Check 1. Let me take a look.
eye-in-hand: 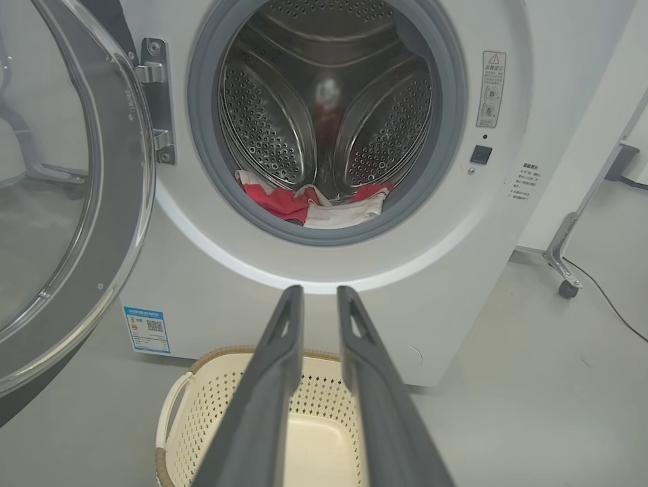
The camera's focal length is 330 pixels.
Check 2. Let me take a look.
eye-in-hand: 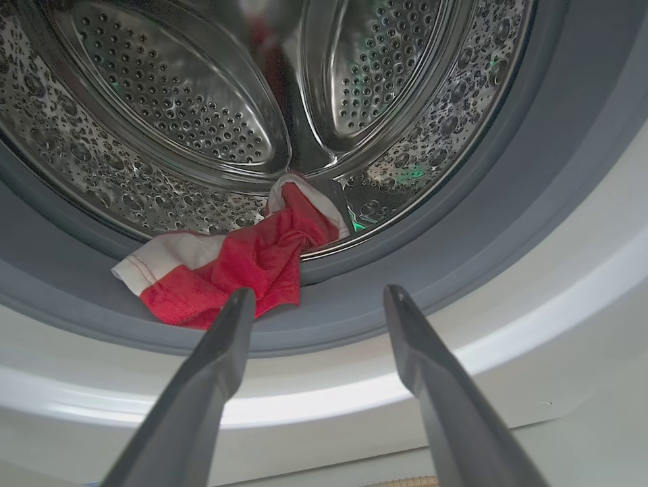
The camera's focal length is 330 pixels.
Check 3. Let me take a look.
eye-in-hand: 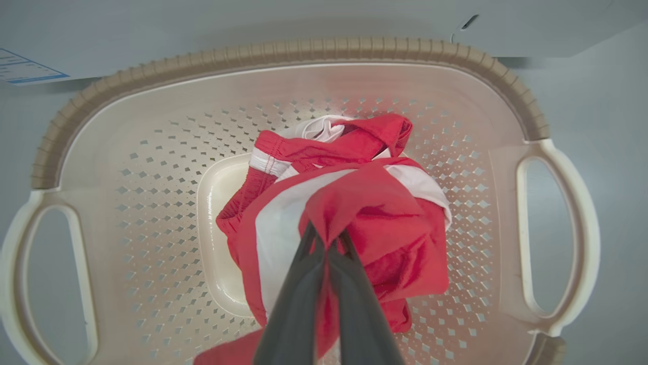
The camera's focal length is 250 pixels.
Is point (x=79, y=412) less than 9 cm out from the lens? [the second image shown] No
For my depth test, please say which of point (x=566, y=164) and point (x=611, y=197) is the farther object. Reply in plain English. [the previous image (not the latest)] I'd go with point (x=611, y=197).
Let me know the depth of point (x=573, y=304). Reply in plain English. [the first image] Estimated at 105.3 cm.
